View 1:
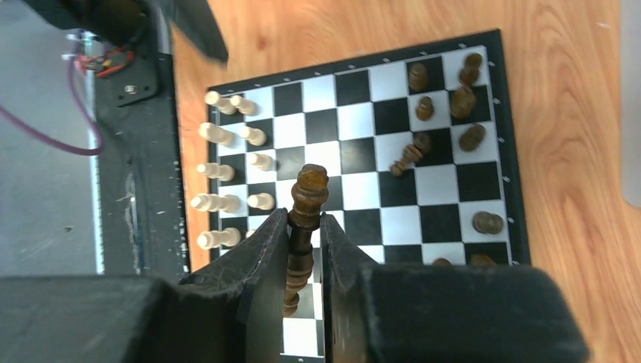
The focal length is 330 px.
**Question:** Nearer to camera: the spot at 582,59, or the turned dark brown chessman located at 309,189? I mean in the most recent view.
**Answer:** The closer one is the turned dark brown chessman located at 309,189.

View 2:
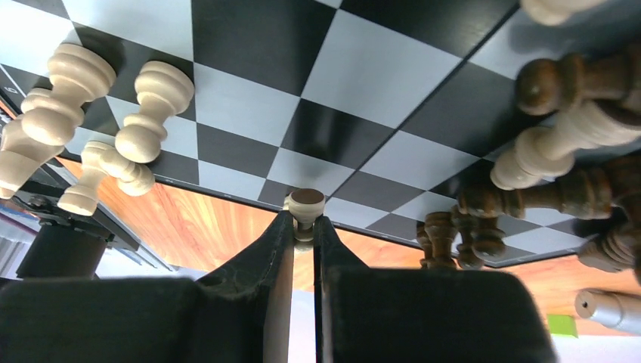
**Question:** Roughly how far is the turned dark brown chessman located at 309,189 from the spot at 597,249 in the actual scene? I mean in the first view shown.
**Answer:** They're about 9.8 inches apart.

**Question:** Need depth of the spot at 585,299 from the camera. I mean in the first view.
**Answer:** It's about 9.6 inches away.

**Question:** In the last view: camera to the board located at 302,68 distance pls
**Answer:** About 3.4 inches.

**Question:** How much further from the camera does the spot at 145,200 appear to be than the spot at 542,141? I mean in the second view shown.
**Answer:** 7.2 inches behind.

